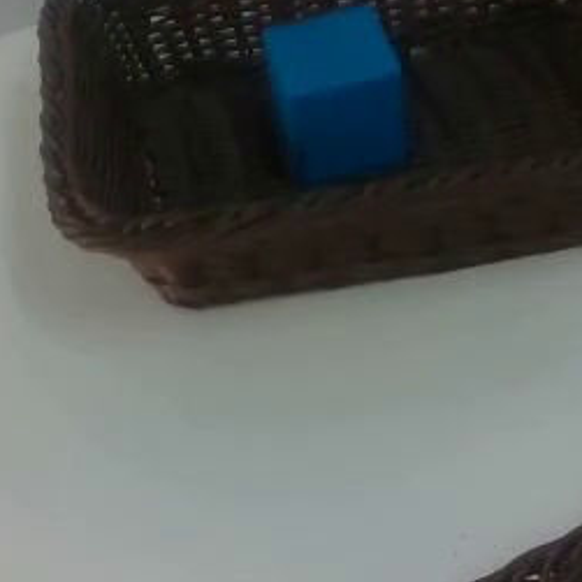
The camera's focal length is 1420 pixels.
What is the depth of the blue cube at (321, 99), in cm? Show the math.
True size ≈ 5.3 cm
Endpoints: (278, 108), (402, 83)
Apparent size = √((402 − 278)² + (108 − 83)²) = 126 px
Depth = focal length × true size / apparent size = 1420 × 5.3 / 126 = 59.7 cm
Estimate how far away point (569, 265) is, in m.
0.60
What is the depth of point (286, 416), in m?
0.56
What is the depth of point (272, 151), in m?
0.64
